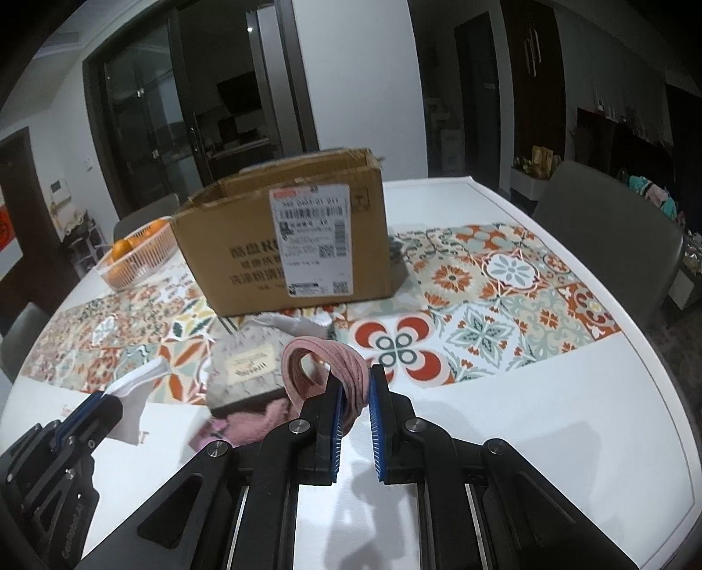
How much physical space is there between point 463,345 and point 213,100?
4040mm

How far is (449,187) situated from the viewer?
0.597m

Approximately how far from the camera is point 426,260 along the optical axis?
0.370 metres

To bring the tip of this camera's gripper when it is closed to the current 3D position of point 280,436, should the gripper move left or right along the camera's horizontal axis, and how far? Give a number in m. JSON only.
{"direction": "left", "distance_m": 0.024}

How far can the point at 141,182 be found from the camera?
1.362 meters

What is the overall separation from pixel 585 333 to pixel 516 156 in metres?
2.536

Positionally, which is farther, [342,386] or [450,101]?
[450,101]

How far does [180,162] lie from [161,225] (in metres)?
2.838

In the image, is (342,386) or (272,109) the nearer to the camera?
(342,386)

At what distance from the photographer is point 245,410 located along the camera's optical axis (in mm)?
192

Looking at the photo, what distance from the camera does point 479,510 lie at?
0.052 meters

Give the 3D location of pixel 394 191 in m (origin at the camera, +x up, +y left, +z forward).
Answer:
(0.265, -0.094, 0.609)

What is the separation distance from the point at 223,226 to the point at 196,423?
20.2cm

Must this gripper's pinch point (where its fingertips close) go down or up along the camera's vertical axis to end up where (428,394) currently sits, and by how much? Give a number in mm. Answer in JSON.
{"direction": "down", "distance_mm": 44}

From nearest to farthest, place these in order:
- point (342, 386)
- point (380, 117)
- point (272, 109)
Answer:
point (342, 386) < point (380, 117) < point (272, 109)

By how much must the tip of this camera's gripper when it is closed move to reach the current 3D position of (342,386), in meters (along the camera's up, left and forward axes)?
(0.003, 0.006, -0.026)

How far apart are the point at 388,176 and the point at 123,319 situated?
142.6cm

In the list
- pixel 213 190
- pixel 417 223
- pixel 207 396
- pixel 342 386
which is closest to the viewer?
pixel 342 386

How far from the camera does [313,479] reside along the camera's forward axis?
0.065 metres

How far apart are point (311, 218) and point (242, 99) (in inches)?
147.38

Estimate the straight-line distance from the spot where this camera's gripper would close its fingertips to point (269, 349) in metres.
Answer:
0.119

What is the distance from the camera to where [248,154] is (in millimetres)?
2889

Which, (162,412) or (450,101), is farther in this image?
(450,101)

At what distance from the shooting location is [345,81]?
3.444 feet

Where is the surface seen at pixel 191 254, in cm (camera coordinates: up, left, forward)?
(5.4, 18.7, 26.6)

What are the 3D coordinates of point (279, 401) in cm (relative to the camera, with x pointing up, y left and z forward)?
(-7.6, 5.7, 19.0)

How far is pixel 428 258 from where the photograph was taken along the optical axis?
0.374m
